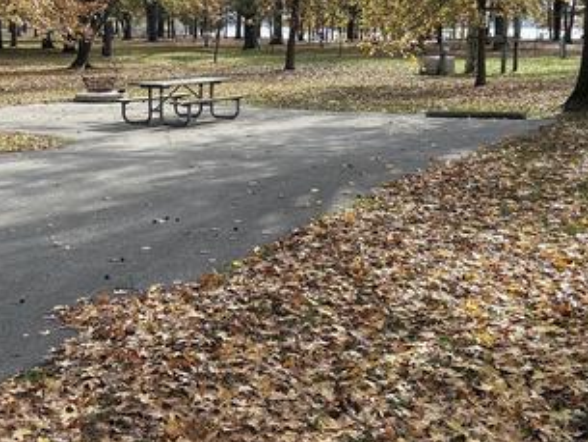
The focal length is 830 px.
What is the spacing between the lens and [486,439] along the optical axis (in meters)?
4.44

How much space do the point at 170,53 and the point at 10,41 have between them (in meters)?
26.8

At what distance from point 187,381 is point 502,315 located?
242 cm

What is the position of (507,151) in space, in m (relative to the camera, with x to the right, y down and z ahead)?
(3.08, -1.03, 12.53)

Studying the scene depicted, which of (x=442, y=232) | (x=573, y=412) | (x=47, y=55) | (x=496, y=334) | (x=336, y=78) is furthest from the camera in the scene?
(x=47, y=55)

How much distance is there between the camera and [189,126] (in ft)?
51.7

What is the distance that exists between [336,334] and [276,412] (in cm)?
119

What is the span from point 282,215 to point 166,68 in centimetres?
2401

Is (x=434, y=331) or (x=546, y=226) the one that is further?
(x=546, y=226)

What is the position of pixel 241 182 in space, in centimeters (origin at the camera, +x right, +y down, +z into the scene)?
(-66, -49, 1034)

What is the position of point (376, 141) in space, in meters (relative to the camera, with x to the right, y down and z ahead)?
(1.33, -1.31, 13.83)

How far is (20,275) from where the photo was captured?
661 centimetres

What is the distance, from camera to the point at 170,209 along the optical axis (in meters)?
8.93

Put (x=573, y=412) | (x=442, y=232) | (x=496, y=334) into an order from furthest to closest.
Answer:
(x=442, y=232)
(x=496, y=334)
(x=573, y=412)

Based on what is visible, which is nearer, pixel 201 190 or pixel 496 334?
pixel 496 334

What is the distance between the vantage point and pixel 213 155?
40.2 ft

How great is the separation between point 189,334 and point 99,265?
1727 mm

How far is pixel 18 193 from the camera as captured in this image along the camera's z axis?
9477 mm

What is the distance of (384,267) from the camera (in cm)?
712

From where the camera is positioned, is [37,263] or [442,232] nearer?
[37,263]

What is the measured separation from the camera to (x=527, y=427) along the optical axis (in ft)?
15.0

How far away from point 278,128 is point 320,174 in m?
4.72

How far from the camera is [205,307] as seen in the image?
19.9 feet
